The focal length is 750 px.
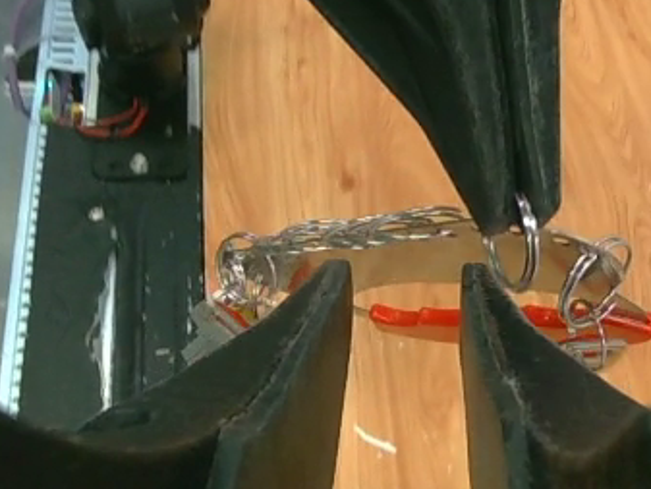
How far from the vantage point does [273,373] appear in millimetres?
92

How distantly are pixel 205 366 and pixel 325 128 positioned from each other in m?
0.563

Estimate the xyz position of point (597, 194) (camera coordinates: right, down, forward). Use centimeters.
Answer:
(24.3, -4.4, 64.5)

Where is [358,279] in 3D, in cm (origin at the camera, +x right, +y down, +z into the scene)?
(0.9, 0.9, 19.0)

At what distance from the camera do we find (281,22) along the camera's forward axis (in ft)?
2.288

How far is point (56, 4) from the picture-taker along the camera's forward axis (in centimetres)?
67.7

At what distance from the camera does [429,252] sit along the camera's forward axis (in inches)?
6.97

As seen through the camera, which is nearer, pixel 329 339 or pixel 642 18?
pixel 329 339

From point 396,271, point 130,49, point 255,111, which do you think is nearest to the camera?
point 396,271

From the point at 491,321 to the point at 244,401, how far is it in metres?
0.041

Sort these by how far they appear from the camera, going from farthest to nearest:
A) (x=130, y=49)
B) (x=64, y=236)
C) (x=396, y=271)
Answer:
(x=64, y=236) → (x=130, y=49) → (x=396, y=271)

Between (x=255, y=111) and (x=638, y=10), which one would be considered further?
(x=638, y=10)

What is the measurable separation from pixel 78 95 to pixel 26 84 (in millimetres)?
41

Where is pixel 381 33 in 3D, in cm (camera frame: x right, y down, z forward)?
(1.2, -4.4, 15.6)

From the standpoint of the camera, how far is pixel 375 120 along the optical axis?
658 millimetres

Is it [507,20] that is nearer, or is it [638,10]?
[507,20]

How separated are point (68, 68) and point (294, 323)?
0.598m

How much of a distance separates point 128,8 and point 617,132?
44.3cm

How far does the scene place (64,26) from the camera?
2.189 ft

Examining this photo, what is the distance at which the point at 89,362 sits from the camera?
0.541 meters

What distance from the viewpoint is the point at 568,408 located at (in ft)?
0.253

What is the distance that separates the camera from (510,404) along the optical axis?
3.13 inches

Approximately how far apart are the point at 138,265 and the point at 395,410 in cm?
21.4
